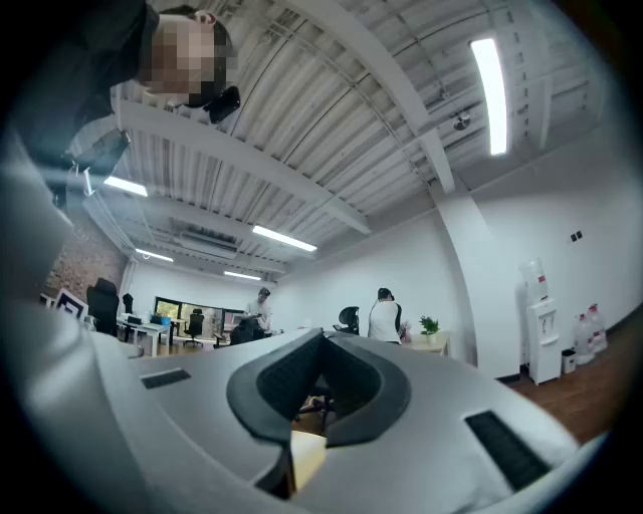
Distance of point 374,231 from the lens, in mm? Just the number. 2747
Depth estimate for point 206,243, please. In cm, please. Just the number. 292.2
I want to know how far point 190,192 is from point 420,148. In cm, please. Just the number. 350.5
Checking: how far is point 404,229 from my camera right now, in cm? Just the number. 236.8
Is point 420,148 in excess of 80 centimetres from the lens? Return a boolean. true
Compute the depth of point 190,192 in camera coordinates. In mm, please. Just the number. 1955
